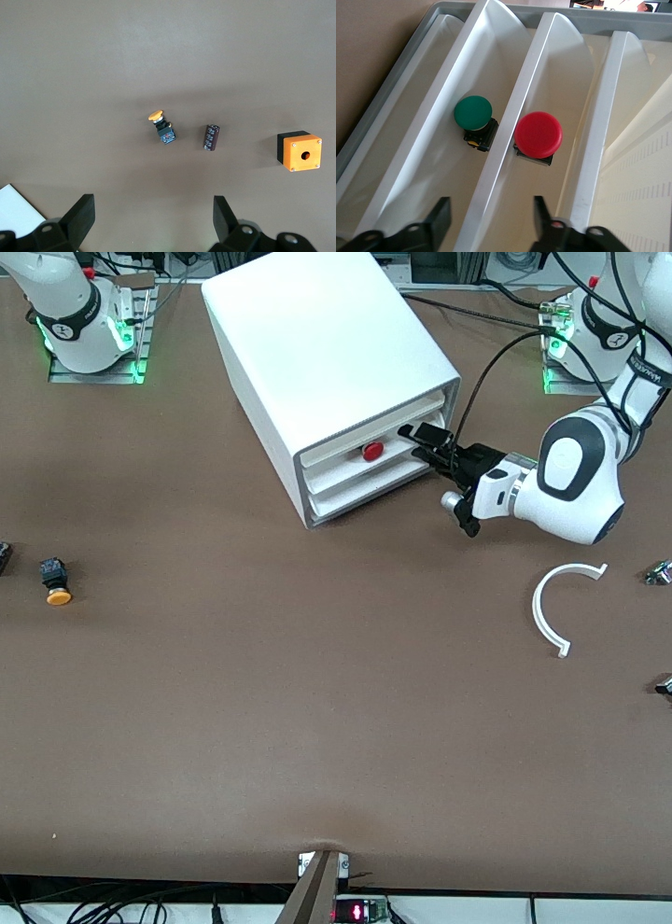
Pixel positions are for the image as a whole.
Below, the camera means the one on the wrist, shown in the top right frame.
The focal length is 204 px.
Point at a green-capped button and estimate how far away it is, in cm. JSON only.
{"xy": [472, 111], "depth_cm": 20.0}
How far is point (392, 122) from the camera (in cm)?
20.2
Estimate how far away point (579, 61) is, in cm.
22.6
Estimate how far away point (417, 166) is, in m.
0.17
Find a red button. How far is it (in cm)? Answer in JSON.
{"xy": [537, 135], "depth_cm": 15.8}
